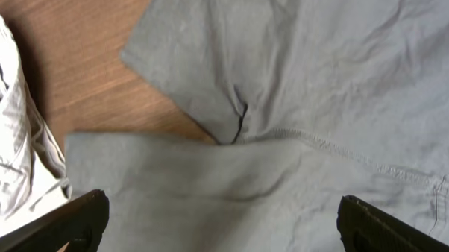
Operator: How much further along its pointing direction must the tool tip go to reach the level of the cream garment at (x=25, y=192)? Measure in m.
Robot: Something like 0.13 m.
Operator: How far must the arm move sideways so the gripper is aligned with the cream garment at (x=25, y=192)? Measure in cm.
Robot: About 22 cm left, I think.
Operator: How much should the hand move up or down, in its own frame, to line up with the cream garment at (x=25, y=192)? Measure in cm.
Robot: The gripper should go 12 cm down.
